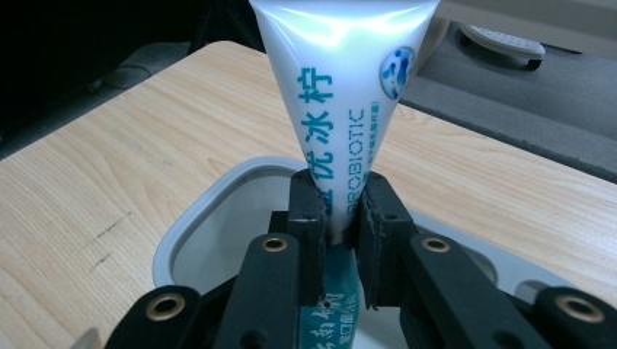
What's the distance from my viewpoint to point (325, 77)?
6.5 cm

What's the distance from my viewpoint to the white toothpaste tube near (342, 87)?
6.6 cm

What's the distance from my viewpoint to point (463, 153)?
30.8 cm

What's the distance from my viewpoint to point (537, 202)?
27.1 cm

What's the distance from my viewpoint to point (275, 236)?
7.3 cm

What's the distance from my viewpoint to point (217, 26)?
131.0 cm

